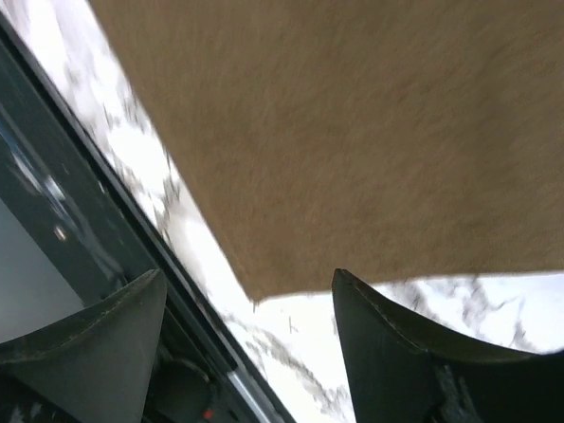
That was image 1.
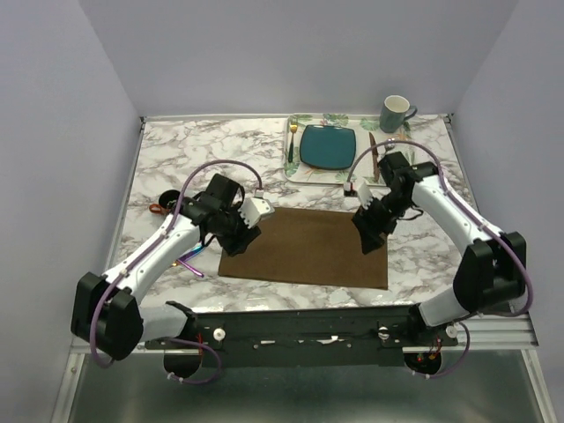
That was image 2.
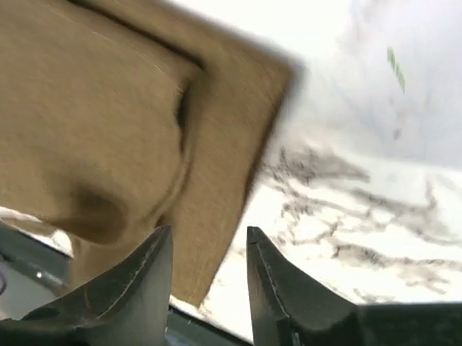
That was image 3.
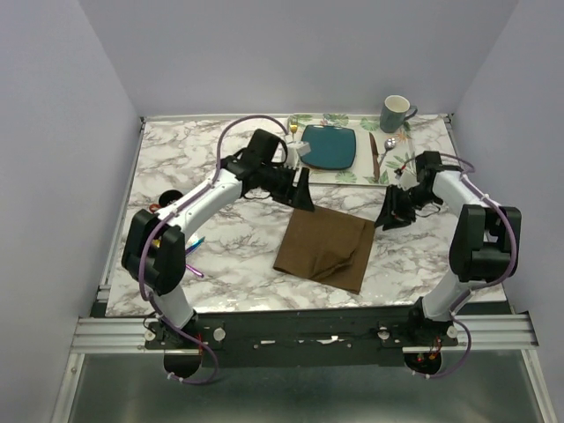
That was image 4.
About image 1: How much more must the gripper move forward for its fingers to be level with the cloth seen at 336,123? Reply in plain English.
About 10.0 cm, forward only.
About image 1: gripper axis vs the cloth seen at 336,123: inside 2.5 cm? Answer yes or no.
no
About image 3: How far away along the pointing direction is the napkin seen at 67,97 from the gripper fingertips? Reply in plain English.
The napkin seen at 67,97: 10.6 cm.
